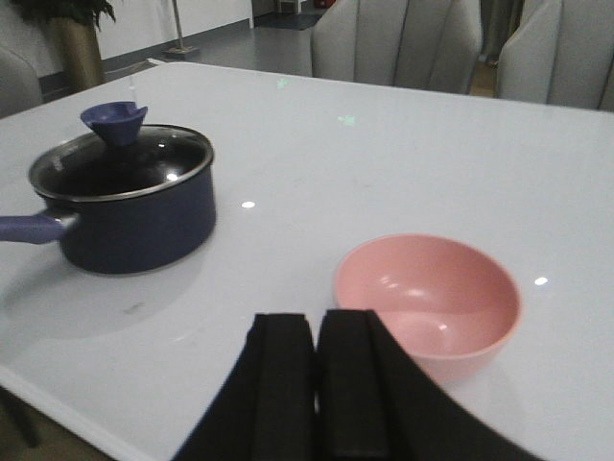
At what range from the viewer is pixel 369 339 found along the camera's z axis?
0.324ft

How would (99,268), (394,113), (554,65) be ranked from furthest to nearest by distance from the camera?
(554,65)
(394,113)
(99,268)

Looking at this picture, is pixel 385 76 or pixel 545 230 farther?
pixel 385 76

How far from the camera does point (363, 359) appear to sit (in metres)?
0.09

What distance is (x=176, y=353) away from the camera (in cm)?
37.1

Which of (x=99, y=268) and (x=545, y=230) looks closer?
(x=99, y=268)

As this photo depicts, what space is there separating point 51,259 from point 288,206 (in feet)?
0.84

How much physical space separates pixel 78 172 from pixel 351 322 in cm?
39.1

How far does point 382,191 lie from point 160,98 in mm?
533

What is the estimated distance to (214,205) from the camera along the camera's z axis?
51.2 centimetres

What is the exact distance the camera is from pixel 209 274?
0.45m

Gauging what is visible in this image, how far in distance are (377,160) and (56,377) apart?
1.566ft

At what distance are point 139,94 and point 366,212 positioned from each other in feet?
1.98

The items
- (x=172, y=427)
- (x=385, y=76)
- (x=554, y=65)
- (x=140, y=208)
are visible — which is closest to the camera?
(x=172, y=427)

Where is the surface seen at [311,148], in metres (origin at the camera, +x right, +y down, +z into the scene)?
(0.011, -0.107, 0.713)

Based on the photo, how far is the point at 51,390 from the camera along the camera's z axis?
34.3 centimetres

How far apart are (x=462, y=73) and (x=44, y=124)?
0.97m

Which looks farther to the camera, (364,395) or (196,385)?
(196,385)

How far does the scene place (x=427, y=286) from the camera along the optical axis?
0.40 meters

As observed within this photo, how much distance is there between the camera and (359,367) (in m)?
0.09

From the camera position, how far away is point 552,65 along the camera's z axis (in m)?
1.16

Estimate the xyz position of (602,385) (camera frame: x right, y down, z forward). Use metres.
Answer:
(0.216, 0.121, 0.345)

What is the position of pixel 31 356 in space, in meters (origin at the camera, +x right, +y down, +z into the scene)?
(-0.212, 0.107, 0.370)
